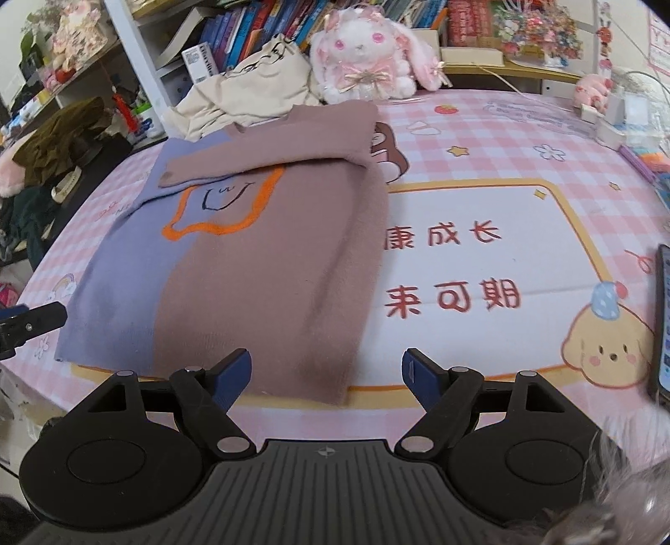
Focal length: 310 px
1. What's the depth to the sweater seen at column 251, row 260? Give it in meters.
Around 0.258 m.
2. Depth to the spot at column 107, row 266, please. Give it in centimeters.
Around 32.4 cm.
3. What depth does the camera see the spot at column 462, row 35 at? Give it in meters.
Around 0.420 m.
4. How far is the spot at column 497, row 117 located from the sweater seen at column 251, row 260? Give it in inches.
Around 15.6 in.
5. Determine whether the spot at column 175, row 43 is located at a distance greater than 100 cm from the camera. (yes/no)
No.
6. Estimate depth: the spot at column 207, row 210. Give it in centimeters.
Around 33.6 cm.
